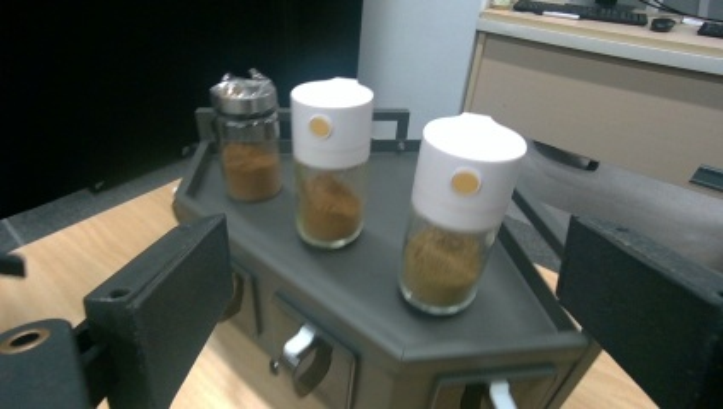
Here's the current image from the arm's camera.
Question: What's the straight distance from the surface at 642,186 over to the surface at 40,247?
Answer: Estimated: 238.8 centimetres.

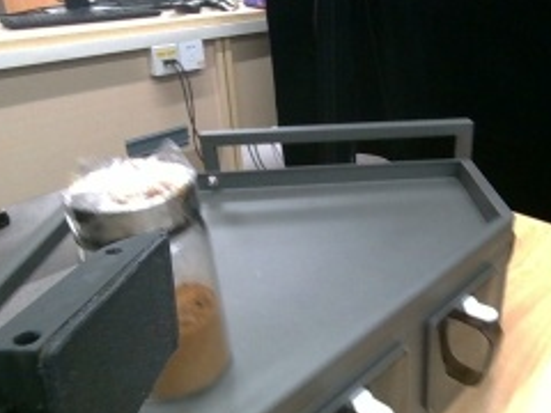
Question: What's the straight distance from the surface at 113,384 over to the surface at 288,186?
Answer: Estimated: 39.1 centimetres.

